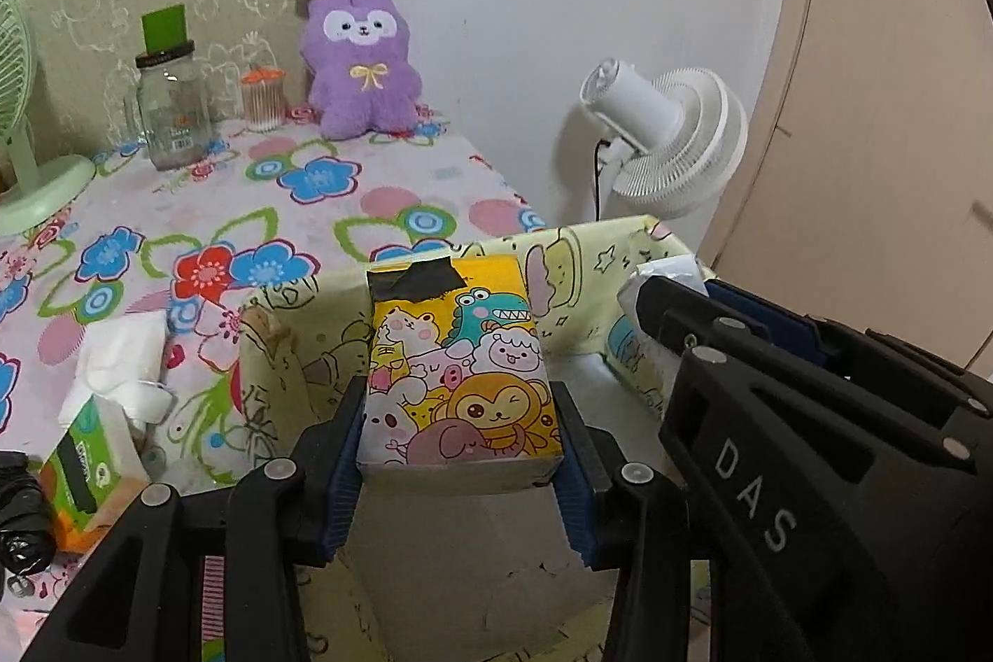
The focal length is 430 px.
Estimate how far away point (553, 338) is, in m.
0.221
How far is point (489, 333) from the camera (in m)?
0.116
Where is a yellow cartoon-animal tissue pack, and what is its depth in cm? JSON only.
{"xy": [459, 408], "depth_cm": 9.9}
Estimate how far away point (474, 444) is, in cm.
9.1
